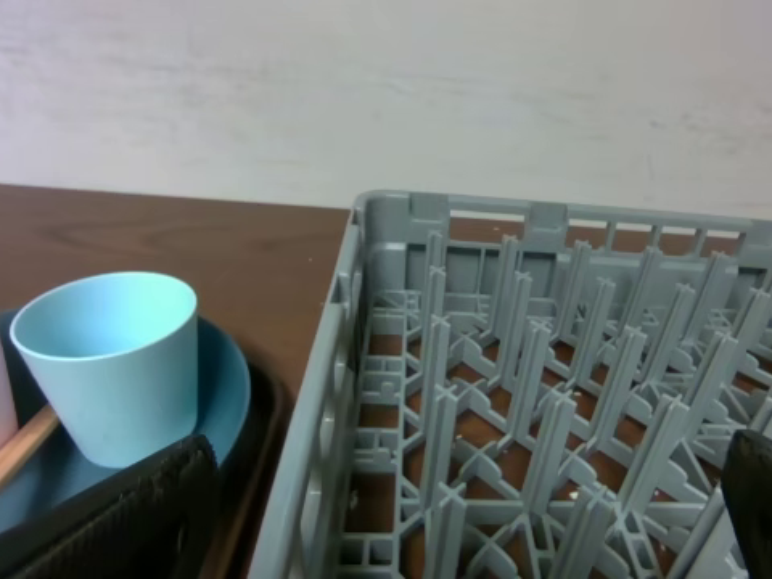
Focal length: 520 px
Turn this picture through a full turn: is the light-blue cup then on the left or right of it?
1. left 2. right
1. left

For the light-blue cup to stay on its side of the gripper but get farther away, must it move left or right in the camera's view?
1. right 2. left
2. left

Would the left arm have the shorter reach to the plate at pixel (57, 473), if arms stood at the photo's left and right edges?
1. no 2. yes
2. yes

